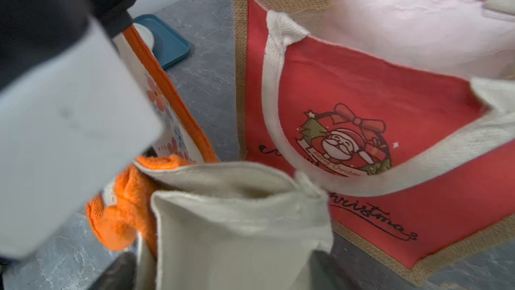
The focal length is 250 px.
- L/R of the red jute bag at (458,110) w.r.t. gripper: right
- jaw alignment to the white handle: right by 0.14 meters / up by 0.01 meters
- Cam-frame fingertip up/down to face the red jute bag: up
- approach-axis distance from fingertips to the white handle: 0.07 meters
